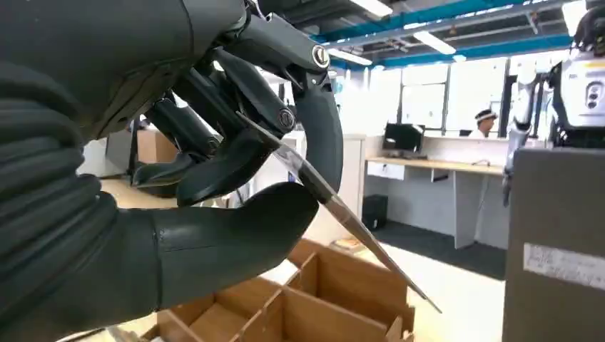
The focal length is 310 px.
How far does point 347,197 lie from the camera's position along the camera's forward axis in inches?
27.11

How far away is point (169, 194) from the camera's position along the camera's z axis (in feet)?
3.587

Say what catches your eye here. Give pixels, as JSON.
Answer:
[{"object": "box", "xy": [321, 299]}, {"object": "card", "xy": [342, 214]}]
